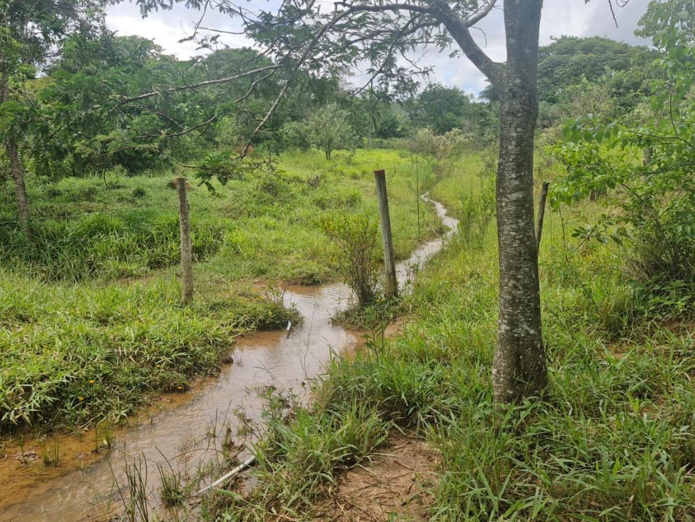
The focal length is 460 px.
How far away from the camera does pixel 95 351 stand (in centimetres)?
478

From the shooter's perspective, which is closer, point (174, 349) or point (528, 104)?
point (528, 104)

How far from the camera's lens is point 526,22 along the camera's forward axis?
2522 mm

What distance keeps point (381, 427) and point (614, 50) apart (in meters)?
53.3

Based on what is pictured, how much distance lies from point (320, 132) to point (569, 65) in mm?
29400

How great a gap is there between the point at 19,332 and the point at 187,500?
314cm

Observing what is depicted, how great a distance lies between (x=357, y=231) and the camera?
6823 mm

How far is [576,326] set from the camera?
4092 millimetres

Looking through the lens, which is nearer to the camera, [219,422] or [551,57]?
[219,422]

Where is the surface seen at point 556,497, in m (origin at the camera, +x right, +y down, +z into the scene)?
(1.06, 1.19, 2.29)

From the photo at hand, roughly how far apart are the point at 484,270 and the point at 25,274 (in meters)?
6.99

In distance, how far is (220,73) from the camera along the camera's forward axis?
3621 millimetres

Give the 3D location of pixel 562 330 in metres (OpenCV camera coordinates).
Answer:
(1.90, 0.62, 4.00)

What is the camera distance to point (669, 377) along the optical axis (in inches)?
118

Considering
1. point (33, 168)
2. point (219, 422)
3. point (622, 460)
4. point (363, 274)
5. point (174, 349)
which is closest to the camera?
point (622, 460)

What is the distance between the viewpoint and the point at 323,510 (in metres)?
2.64

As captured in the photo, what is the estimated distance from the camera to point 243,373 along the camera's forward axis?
17.3 feet

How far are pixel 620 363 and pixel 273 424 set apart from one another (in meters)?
2.54

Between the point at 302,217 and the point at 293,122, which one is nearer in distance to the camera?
the point at 293,122

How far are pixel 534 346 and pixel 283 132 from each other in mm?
2471

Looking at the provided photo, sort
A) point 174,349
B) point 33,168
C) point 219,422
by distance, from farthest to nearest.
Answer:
1. point 33,168
2. point 174,349
3. point 219,422

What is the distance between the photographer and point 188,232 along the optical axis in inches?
251

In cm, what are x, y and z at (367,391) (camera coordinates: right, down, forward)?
(16, 101, 358)
